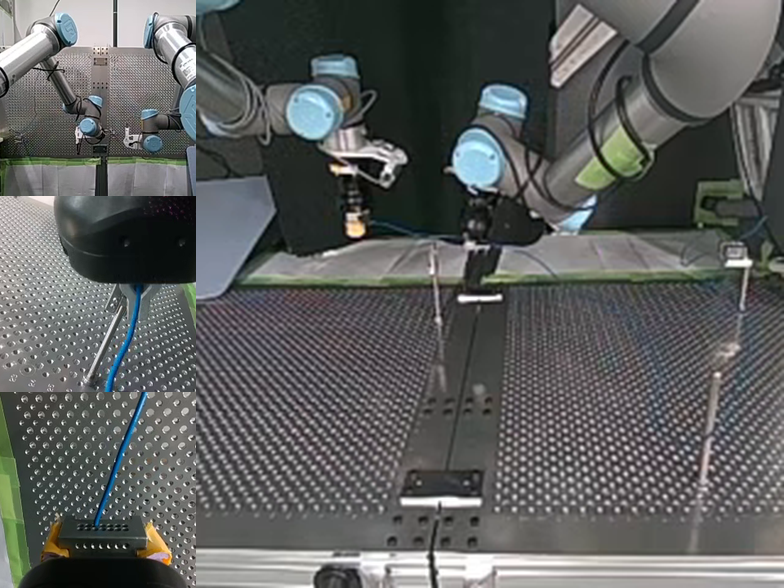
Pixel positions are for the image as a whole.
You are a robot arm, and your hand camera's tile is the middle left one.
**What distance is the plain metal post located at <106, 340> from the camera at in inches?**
10.2 inches.

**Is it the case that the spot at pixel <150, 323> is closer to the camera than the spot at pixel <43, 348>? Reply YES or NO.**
NO.

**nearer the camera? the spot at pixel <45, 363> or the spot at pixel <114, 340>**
The spot at pixel <45, 363>.

